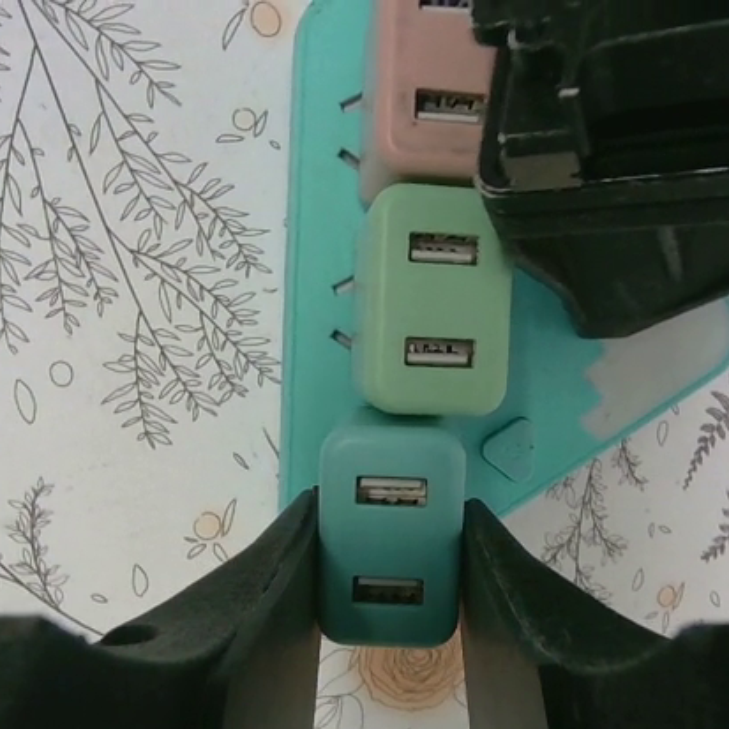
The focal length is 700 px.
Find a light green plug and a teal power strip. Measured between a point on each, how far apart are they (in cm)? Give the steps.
Light green plug: pixel (431, 300), depth ≈ 12.3 cm
Teal power strip: pixel (306, 265), depth ≈ 16.1 cm
Gap across the image ≈ 3.1 cm
Depth gap = 16.1 - 12.3 = 3.8 cm
Straight-line distance = sqrt(gap across the image^2 + depth gap^2) = sqrt(3.1^2 + 3.8^2) = 4.9 cm
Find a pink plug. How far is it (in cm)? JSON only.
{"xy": [424, 106], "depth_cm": 12.0}
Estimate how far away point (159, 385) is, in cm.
18.6
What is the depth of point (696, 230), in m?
0.117
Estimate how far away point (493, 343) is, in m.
0.125
